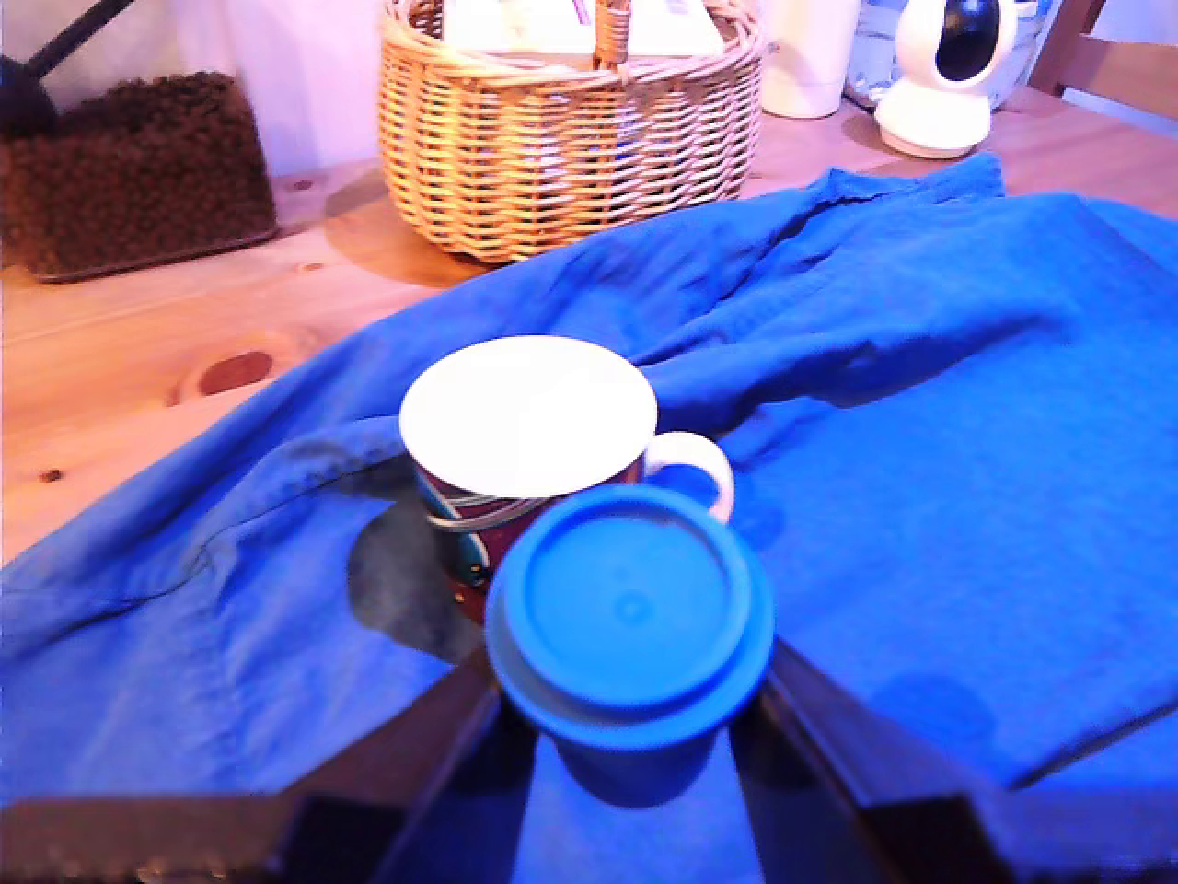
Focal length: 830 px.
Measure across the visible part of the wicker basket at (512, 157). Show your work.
Physical size: about 21.4 cm
Edge pixels: (380, 130), (759, 130)
Size in the image = 759 - 380 = 379 px
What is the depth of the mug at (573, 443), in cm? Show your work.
Physical size: about 7.8 cm
Edge pixels: (426, 505), (655, 410)
Size in the image = sqrt((655 - 426)^2 + (505 - 410)^2) = 248 px
Depth = focal length * physical size / size in the image = 830 * 7.8 / 248 = 26.1 cm
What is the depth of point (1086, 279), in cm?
43.3
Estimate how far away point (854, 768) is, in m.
0.080
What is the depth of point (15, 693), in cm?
26.3
